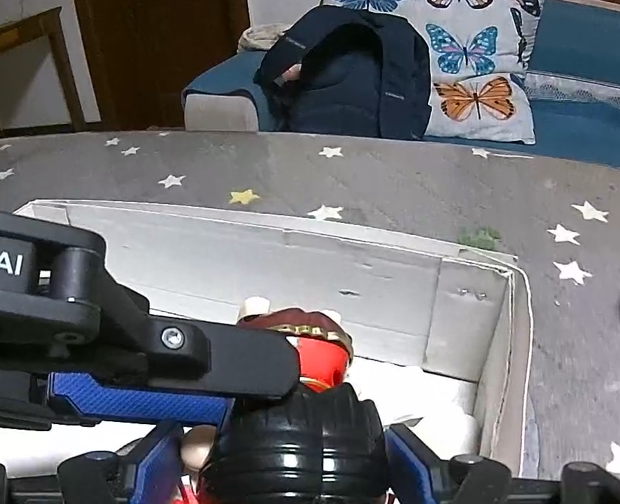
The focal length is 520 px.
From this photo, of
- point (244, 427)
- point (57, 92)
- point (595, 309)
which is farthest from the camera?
point (57, 92)

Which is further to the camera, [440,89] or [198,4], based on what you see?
[198,4]

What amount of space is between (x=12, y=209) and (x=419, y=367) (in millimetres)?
419

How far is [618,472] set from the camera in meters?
0.19

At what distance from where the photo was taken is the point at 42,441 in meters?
0.22

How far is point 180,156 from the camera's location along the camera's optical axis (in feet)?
1.69

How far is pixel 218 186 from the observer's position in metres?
0.45

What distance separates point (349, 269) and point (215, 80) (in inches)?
45.69

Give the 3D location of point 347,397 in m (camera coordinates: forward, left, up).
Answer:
(0.137, -0.010, -0.039)

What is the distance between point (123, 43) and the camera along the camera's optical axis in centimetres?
232.3

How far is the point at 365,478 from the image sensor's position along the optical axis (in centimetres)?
11.6

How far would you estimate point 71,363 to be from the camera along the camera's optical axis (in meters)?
0.10

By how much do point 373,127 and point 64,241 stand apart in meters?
1.19

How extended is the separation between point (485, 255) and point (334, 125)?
1.07m

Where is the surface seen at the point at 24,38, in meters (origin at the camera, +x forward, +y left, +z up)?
(1.978, 1.270, 1.010)

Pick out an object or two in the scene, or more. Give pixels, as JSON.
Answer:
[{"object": "white box", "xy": [494, 355]}]

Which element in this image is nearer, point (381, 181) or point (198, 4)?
point (381, 181)

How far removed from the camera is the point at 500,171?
17.21 inches
